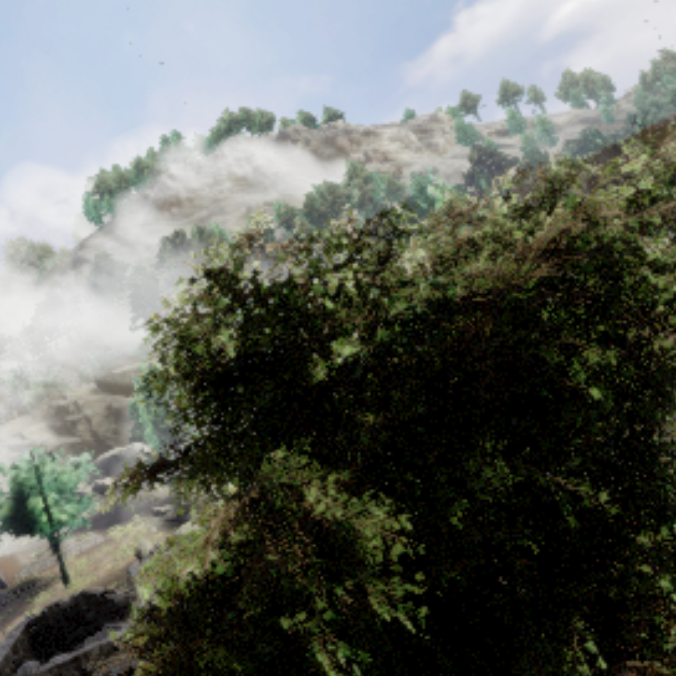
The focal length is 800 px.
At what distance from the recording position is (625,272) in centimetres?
771

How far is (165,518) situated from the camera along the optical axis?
56357mm

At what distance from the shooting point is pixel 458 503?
273 inches

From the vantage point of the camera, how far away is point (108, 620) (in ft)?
101

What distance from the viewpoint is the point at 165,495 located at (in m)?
63.5

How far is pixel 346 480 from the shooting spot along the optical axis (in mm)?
6725

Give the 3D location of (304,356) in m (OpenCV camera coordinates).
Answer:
(-0.43, 0.17, 8.12)

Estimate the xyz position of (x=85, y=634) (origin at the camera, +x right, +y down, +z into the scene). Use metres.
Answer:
(-10.15, 11.57, 30.65)

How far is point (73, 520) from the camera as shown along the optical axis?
165ft

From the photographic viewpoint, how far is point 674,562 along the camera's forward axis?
851 cm

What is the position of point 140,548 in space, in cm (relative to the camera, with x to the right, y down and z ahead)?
(-1251, 1272, 4799)

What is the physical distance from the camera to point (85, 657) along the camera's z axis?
21.3 meters
